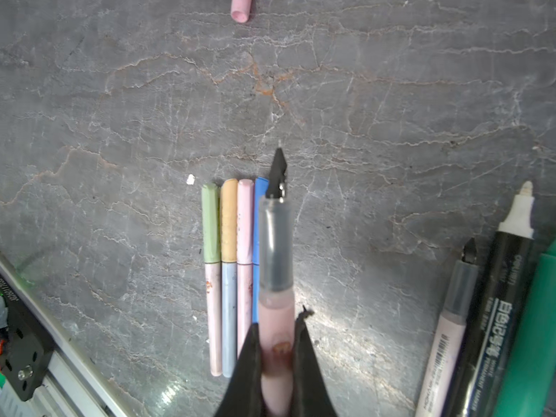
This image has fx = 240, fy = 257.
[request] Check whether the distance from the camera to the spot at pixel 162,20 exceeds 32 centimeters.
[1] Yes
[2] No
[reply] 2
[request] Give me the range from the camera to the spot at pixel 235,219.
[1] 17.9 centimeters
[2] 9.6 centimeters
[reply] 1
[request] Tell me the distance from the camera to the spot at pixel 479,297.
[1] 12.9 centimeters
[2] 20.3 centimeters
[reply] 1
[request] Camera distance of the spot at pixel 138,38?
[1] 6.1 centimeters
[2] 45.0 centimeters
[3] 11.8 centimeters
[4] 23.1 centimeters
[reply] 4
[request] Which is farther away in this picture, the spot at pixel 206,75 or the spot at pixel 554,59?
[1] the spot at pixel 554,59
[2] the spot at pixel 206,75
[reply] 2
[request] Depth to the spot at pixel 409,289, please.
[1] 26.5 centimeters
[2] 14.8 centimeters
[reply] 2
